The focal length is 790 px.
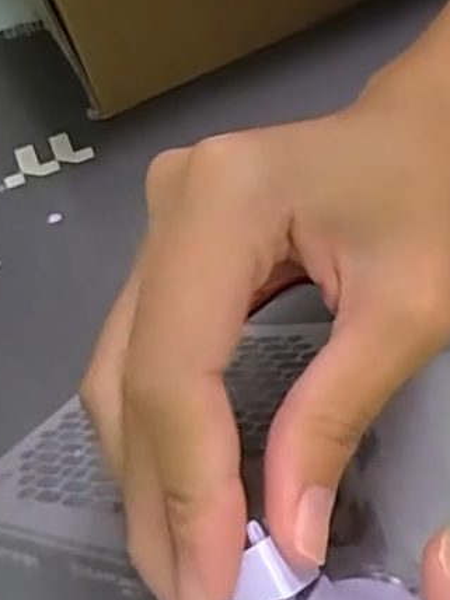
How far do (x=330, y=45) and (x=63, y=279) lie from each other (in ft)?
0.484

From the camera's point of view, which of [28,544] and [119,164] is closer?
[28,544]

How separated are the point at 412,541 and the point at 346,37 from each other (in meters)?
0.208

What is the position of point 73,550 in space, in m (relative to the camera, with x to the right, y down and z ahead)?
(-0.041, 0.069, 0.233)

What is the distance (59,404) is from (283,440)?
11.1 centimetres

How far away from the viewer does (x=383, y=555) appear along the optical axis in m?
0.219

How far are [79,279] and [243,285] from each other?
0.138m

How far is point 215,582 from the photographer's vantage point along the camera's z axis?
150mm

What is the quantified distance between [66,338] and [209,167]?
0.128 metres

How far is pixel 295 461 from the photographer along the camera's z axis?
166mm

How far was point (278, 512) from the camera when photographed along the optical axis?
0.162m

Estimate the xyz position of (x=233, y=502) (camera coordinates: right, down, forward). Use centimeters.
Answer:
(0.2, 3.7, 15.1)

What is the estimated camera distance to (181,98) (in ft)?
1.038

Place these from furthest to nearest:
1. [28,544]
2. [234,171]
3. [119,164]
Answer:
[119,164], [28,544], [234,171]

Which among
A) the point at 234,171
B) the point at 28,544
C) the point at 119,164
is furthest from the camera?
the point at 119,164

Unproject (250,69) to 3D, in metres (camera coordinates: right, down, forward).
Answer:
(0.011, -0.095, 0.321)

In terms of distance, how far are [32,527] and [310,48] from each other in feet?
0.693

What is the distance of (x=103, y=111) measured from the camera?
1.014 ft

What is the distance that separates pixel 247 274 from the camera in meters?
0.154

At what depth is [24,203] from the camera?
30.2 centimetres

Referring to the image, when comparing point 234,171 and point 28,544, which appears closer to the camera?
point 234,171

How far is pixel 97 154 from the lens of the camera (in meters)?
0.309
